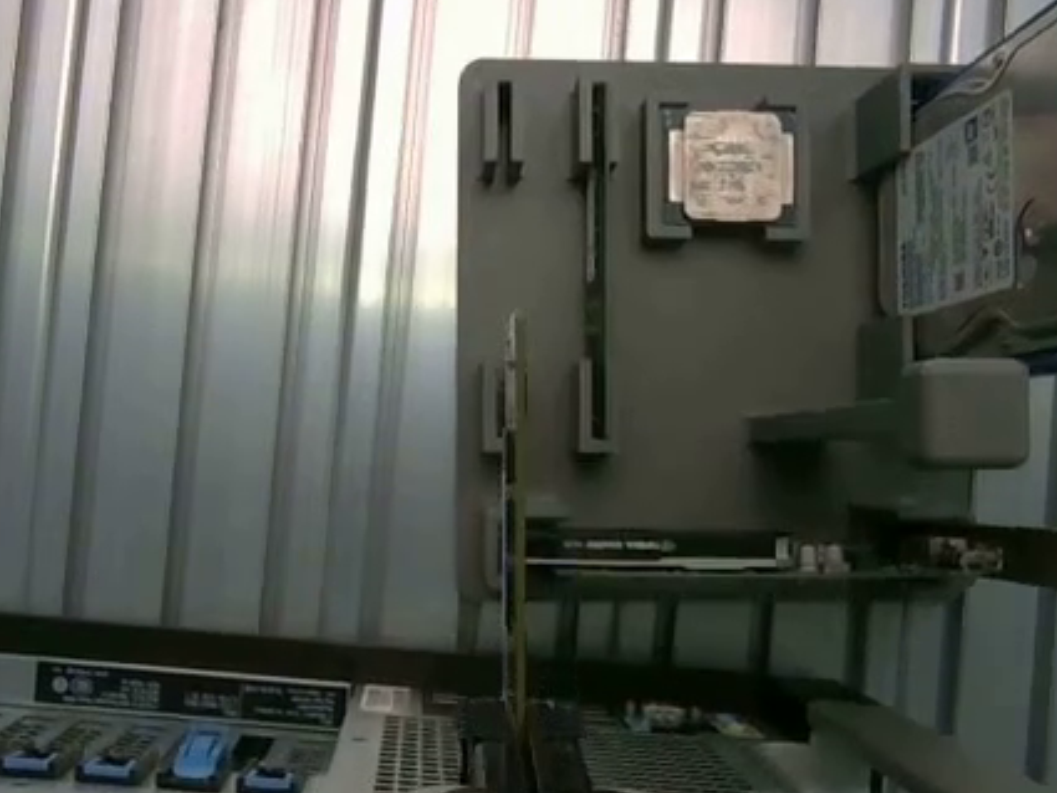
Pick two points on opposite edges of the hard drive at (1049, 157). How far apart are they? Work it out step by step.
Physical span: about 10.2 cm
Opposite edges: (1049, 8), (1049, 351)
Span in pixels = 351 - 8 = 343 px
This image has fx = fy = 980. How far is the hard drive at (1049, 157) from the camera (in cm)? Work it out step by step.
Distance from the camera = focal length * physical span / span in pixels = 980 * 10.2 / 343 = 29.1 cm
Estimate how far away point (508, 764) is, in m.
0.133
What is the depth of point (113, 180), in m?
0.396
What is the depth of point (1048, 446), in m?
0.406
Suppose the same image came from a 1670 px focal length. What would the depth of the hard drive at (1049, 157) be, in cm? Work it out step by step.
Distance from the camera = focal length * physical span / span in pixels = 1670 * 10.2 / 343 = 49.7 cm
